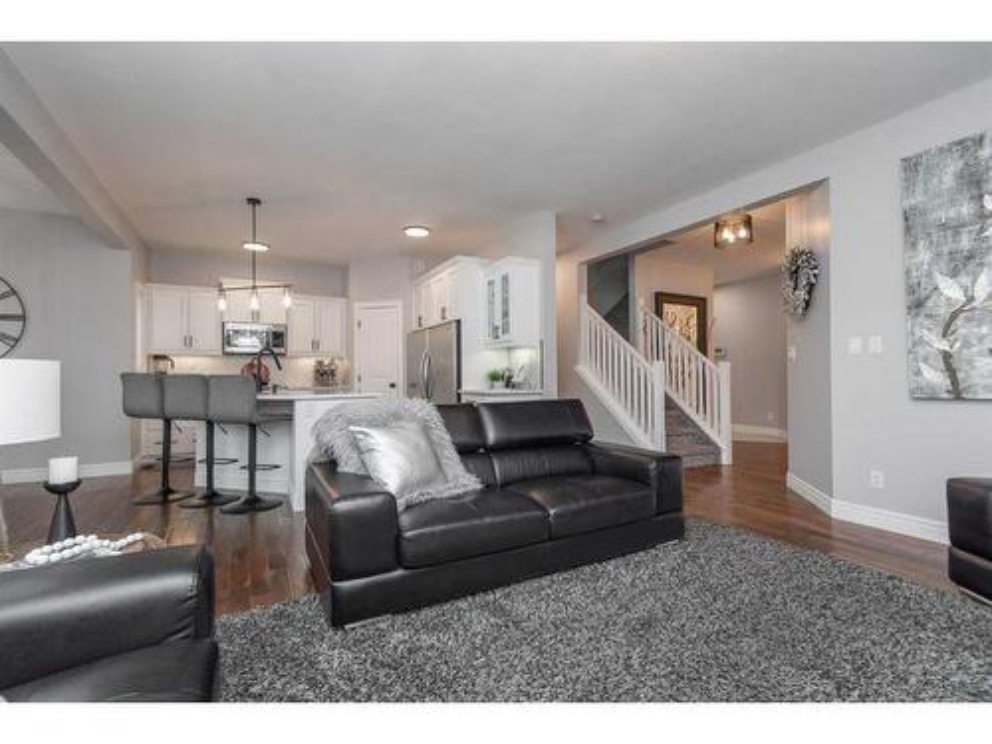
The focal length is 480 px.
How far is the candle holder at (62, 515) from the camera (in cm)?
147.5
